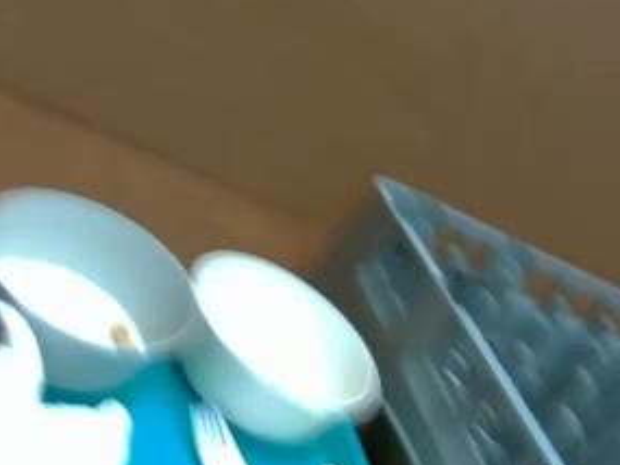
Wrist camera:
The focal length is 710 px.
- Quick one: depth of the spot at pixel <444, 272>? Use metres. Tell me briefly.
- Roughly 0.58 metres.
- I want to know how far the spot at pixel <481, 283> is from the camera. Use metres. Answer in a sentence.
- The camera is 0.60 metres from the spot at pixel <481, 283>.
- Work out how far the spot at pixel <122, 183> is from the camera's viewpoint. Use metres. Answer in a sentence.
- It's 0.54 metres away.
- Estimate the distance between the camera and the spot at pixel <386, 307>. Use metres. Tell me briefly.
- Depth: 0.47 metres.
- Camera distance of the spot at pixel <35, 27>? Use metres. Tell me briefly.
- 0.54 metres, roughly.
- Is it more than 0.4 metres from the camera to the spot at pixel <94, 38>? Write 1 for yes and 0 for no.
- 1
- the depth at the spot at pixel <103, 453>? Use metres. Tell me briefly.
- 0.27 metres, roughly.
